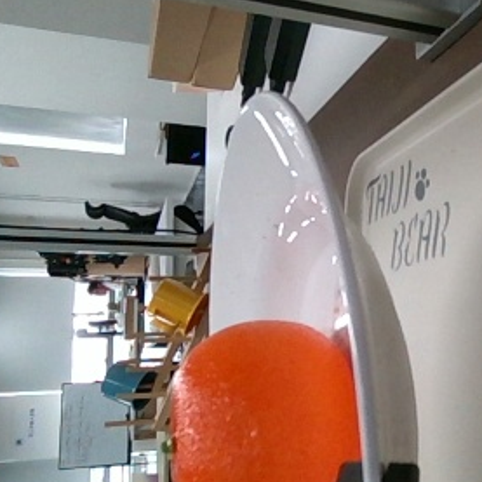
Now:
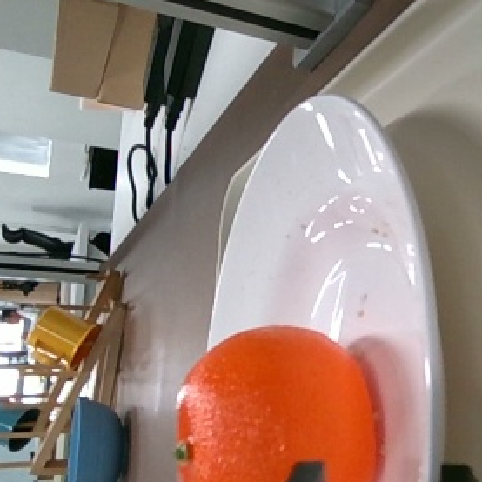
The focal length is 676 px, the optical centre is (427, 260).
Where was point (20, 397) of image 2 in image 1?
[138, 361]
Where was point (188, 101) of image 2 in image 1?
[288, 84]
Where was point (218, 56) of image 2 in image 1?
[318, 44]
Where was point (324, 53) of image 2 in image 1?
[446, 46]
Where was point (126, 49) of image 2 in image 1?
[218, 35]
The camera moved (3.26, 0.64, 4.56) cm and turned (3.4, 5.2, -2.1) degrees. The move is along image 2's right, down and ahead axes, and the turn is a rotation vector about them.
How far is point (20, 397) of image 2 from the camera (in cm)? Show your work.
Match in image 1: (138, 361)
Lens distortion: too large to triangulate
Depth ≈ 105.3 cm
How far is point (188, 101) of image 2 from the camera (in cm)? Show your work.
Match in image 1: (288, 84)
Lens distortion: small
Without the rotation = (288, 84) rotated by (-3.4, -5.2, 2.1) degrees = (231, 117)
Shift in x = 231 - 188 = 43 px
Pixels from centre = 231 - 427 = -196 px
Depth = (focal length × move right - pixels from centre × move ahead) / shift = (676 × 3.26 - (-196) × 4.56) / 43 = (2203.76 - (-893.76)) / 43 = 3097.52 / 43 = 72.0 cm
